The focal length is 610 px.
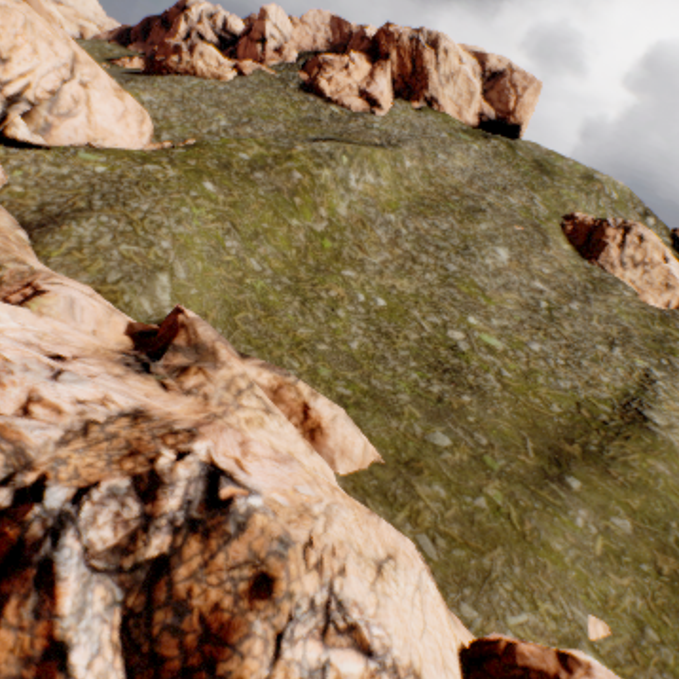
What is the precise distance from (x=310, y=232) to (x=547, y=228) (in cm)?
3287

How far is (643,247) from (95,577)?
66.3 meters

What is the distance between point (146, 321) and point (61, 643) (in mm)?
20010

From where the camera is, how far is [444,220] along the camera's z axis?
58629 mm

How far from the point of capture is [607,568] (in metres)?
25.3

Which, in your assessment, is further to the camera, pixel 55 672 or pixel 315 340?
pixel 315 340

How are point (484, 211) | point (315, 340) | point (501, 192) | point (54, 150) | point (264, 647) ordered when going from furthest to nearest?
1. point (501, 192)
2. point (484, 211)
3. point (54, 150)
4. point (315, 340)
5. point (264, 647)

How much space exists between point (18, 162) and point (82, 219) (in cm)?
795

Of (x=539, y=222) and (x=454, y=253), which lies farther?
(x=539, y=222)

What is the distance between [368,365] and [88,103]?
2805 centimetres

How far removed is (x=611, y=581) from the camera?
24733 millimetres

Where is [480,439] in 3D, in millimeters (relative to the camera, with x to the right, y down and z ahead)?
(7175, 4951, 31322)

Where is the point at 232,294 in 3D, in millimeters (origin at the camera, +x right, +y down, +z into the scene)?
(-6253, -2712, 35139)

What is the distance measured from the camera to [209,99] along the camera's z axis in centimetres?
7085

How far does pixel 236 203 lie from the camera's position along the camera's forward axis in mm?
42154

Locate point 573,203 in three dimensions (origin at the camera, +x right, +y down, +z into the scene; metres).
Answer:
(29.86, -17.56, 77.24)

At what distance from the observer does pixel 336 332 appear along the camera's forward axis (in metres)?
37.5

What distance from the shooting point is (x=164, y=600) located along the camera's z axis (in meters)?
12.6

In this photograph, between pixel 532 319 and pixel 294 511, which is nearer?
pixel 294 511

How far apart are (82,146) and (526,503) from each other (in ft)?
118

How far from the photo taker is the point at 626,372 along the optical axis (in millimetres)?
43499

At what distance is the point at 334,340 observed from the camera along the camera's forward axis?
3667cm

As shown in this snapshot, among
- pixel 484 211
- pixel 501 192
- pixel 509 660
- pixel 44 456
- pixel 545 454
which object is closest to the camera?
pixel 44 456
